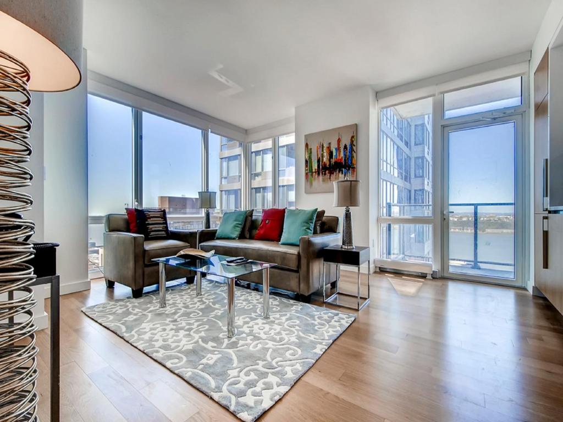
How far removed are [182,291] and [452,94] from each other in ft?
14.1

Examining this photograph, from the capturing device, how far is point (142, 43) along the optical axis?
2900 millimetres

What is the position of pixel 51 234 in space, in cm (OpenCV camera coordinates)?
(-250, 26, 287)

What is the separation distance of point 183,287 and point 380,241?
114 inches

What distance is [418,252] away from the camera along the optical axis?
3793 millimetres

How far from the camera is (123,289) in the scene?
9.85ft

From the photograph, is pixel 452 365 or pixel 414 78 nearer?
pixel 452 365

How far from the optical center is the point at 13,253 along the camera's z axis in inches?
20.2

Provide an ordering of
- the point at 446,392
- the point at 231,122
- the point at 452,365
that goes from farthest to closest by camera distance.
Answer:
1. the point at 231,122
2. the point at 452,365
3. the point at 446,392

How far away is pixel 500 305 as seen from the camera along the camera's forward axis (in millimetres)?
2535

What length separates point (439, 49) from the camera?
300 centimetres

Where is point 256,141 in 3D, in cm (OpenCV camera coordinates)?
(-56, -155, 586)

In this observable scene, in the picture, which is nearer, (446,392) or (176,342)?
(446,392)

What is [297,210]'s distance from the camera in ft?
10.6

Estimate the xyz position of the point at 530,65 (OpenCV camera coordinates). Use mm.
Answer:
(2872, -1685, 3037)

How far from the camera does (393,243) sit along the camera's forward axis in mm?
4012

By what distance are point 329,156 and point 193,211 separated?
2614mm

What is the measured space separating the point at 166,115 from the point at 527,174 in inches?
200

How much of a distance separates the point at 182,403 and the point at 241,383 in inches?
11.3

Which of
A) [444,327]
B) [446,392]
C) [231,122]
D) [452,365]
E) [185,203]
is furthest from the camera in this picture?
[231,122]

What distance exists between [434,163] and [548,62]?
1.53 metres

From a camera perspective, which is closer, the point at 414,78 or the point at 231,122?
the point at 414,78

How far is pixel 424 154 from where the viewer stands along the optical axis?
12.4 ft
